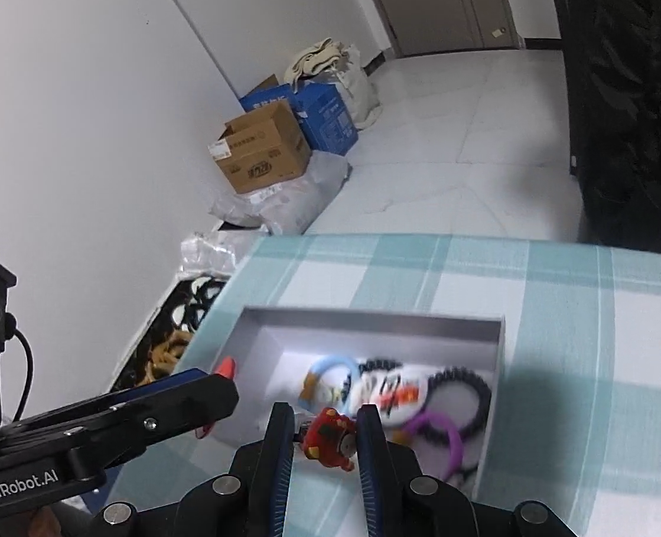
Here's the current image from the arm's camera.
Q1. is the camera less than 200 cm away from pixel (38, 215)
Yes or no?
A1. Yes.

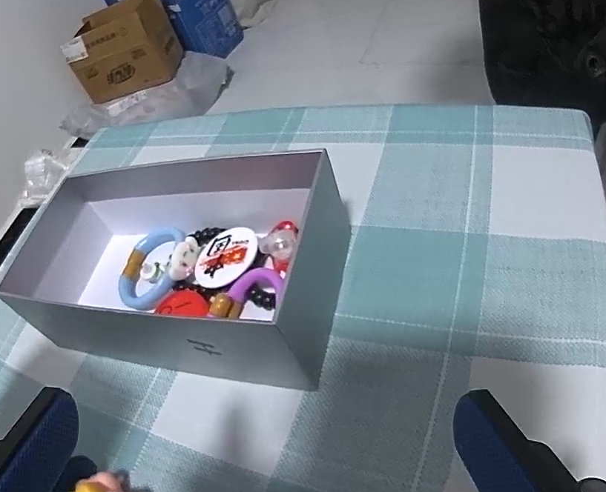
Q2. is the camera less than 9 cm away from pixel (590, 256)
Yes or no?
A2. No.

